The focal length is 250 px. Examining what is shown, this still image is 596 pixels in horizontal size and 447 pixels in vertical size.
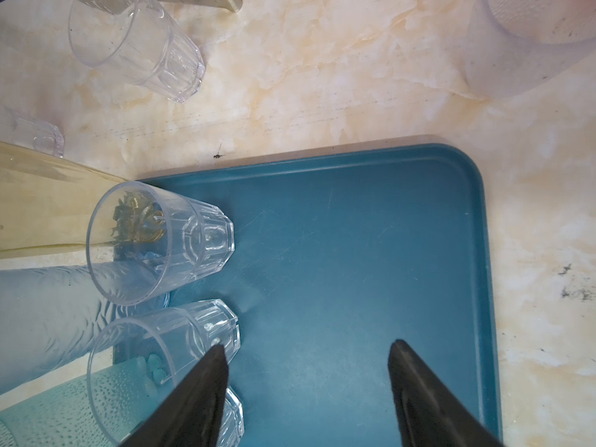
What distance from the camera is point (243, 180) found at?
10.42 inches

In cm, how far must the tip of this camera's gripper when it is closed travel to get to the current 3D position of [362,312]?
13.5

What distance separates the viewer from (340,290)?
0.226 m

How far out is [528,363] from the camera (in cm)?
18.0

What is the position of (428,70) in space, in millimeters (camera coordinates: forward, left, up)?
(208, -113, 124)

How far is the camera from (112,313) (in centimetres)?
23.6

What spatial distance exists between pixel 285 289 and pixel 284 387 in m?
0.086

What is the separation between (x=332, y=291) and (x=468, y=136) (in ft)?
0.549

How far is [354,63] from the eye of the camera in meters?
0.231

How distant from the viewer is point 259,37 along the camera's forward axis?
26.8 cm

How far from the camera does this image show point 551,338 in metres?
0.175

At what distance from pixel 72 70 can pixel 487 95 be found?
53.1cm

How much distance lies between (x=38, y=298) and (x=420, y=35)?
360 mm

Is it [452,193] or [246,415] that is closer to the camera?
[452,193]

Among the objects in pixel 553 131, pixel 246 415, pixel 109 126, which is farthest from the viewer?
pixel 109 126

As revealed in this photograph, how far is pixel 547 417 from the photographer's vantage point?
0.576 ft

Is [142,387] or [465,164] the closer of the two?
[465,164]

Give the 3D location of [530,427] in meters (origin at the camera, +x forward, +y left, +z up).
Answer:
(0.179, -0.170, -0.138)

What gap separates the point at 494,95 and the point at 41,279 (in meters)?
0.373

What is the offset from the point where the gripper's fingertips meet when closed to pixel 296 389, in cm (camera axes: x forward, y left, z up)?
(14.1, 0.6, -9.6)

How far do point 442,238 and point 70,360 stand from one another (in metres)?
0.317

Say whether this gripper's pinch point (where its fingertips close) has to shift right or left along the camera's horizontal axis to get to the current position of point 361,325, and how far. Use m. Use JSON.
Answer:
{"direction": "right", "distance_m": 0.051}

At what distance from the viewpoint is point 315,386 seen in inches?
9.13

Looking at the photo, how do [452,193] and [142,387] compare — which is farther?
[142,387]

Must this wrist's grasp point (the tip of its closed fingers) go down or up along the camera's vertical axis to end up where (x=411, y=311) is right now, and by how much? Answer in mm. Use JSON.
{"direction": "down", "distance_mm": 20}

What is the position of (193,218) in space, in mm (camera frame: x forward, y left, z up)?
(211, 85, 4)

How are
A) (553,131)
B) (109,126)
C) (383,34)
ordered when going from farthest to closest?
(109,126), (383,34), (553,131)
